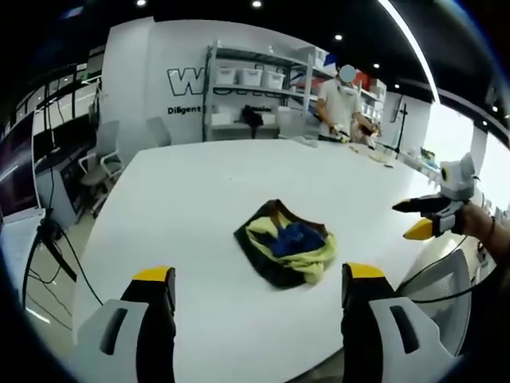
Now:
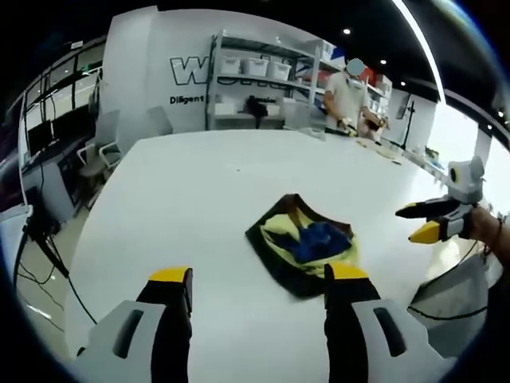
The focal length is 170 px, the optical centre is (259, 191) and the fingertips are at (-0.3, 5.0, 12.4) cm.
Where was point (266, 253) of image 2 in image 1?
[250, 250]
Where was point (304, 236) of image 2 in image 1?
[282, 235]
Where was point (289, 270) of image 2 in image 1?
[269, 263]
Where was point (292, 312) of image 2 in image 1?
[271, 300]
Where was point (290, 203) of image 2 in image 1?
[272, 208]
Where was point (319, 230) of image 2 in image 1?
[294, 229]
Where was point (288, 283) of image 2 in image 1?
[267, 275]
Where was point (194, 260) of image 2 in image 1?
[186, 259]
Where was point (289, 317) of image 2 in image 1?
[269, 305]
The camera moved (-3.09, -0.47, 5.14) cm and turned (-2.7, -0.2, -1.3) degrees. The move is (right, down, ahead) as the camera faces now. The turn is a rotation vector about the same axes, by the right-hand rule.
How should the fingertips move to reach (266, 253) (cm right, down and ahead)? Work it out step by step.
Match in image 1: (250, 250)
Lens distortion: small
Corrected for the turn = (250, 250) rotated by (2.7, 0.2, 1.3) degrees = (249, 241)
Disparity in x = 249 − 266 = -17 px
Pixels from centre = 249 − 259 = -10 px
Depth = (focal length × move right − pixels from centre × move ahead) / disparity = (170 × (-3.09) − (-10) × 5.14) / (-17) = (-525.3 − (-51.4)) / (-17) = -473.9 / (-17) = 27.9 cm
Right of the camera ≈ 1.3 cm
Down from the camera ≈ 10.8 cm
From the fingertips = (right, down, depth) − fingertips = (1.3, 10.8, 27.9) − (-0.3, 5.0, 12.4) = (1.6, 5.8, 15.5) cm
Between the fingers? no
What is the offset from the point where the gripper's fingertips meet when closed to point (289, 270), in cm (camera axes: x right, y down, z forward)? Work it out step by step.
Match in image 1: (269, 263)
Lens distortion: too large to triangulate
Depth ≈ 24.5 cm
Right of the camera ≈ 4.8 cm
Down from the camera ≈ 12.5 cm
From the fingertips = (right, down, depth) − fingertips = (4.8, 12.5, 24.5) − (-0.3, 5.0, 12.4) = (5.1, 7.5, 12.1) cm
Between the fingers? no
